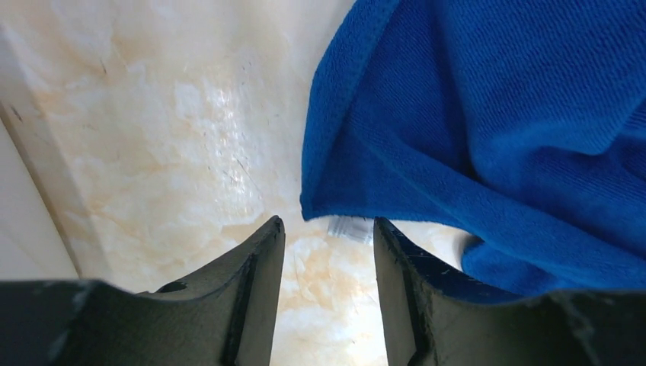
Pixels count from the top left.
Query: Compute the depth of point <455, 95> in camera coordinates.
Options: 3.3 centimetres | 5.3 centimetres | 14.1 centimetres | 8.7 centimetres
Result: 14.1 centimetres
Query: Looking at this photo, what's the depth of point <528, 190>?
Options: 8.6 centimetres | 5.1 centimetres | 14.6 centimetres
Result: 14.6 centimetres
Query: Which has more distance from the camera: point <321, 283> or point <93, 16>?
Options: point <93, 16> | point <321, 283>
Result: point <321, 283>
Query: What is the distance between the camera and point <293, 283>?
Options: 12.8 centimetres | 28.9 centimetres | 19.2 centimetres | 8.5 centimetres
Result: 19.2 centimetres
